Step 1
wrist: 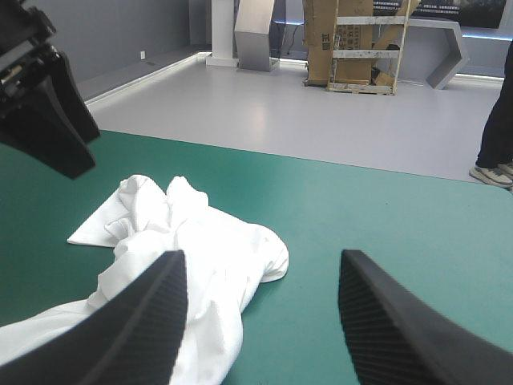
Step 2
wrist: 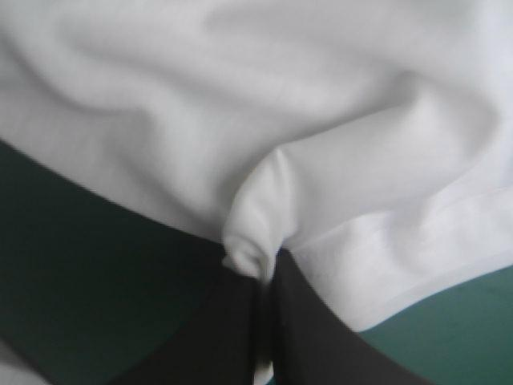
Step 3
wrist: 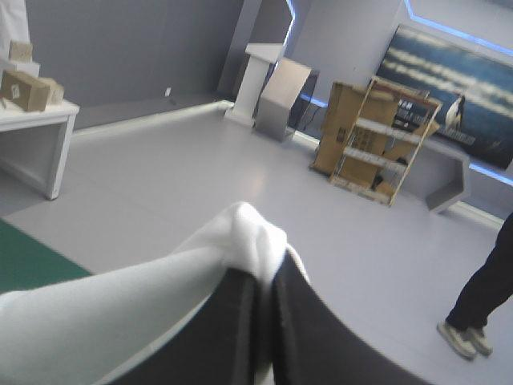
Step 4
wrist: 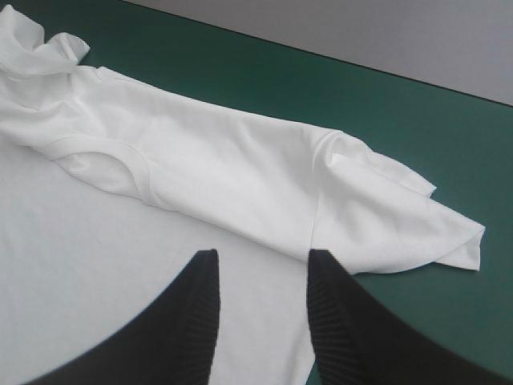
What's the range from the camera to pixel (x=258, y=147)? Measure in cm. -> 41.7 centimetres.
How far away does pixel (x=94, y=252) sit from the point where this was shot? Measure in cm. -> 42.1 centimetres.
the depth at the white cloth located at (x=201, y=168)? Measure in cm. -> 43.1 centimetres.
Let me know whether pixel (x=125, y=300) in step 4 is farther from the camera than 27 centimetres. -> Yes.
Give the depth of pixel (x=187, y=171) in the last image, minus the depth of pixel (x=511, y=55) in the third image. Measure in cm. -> -401.7 centimetres.
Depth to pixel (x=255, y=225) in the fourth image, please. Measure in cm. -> 39.4 centimetres.
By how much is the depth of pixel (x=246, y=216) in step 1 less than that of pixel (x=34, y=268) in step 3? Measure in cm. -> 24.3 centimetres.
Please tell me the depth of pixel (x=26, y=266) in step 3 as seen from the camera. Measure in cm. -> 85.0 centimetres.
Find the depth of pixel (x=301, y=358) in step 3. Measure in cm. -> 6.6 centimetres.
